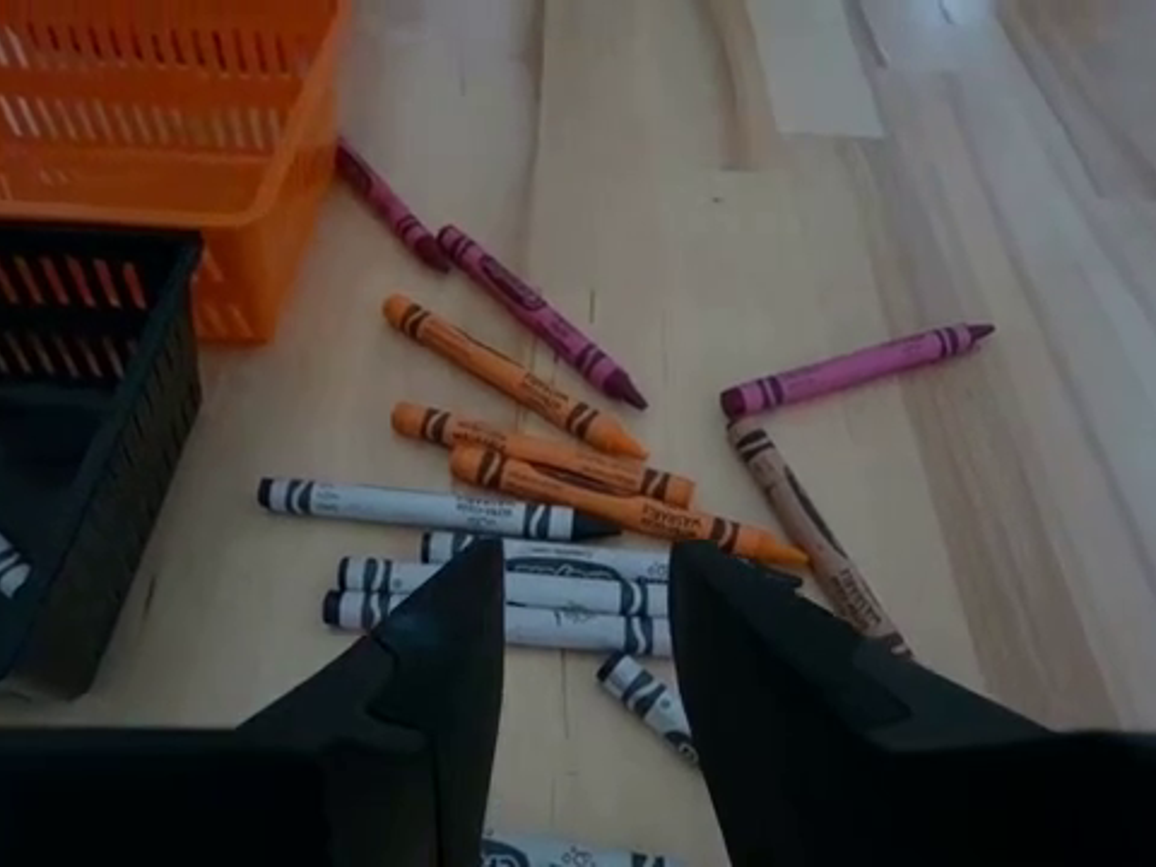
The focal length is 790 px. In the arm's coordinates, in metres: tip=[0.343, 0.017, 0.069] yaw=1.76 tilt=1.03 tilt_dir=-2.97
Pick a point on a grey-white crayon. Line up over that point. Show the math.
Grey-white crayon: at (632, 685)
Spot straight below the gripper: (557, 740)
Gap right in the image ≈ 0.017 m
Gap up in the image ≈ 0.010 m
Image right, in the arm's axes = (cos(yaw), sin(yaw)) = (cos(1.76), sin(1.76)) = (-0.188, 0.982)
Image up, in the arm's axes = (-sin(yaw), cos(yaw)) = (-0.982, -0.188)
Move = gap right × image right + gap up × image up = 0.017 × (-0.188, 0.982) + 0.010 × (-0.982, -0.188) = (-0.013, 0.015) m
Target = tip + move = (0.343, 0.017) + (-0.013, 0.015) = (0.330, 0.032) m
Length of the move = √((-0.013)² + 0.015²) = 0.01985 m
Lined up before the move (within 0.02 m)? 0.01985 < 0.02, so yes
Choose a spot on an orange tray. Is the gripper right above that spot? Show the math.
Orange tray: at (133, 111)
Spot straight below the gripper: (557, 740)
Gap right in the image ≈ -0.145 m
Gap up in the image ≈ 0.210 m
Image right, in the arm's axes = (cos(yaw), sin(yaw)) = (cos(1.76), sin(1.76)) = (-0.188, 0.982)
Image up, in the arm's axes = (-sin(yaw), cos(yaw)) = (-0.982, -0.188)
Move = gap right × image right + gap up × image up = -0.145 × (-0.188, 0.982) + 0.210 × (-0.982, -0.188) = (-0.179, -0.182) m
Target = tip + move = (0.343, 0.017) + (-0.179, -0.182) = (0.164, -0.165) m
Length of the move = √((-0.179)² + (-0.182)²) = 0.255 m
Lined up (within 0.02 m)? 0.255 ≥ 0.02, so no
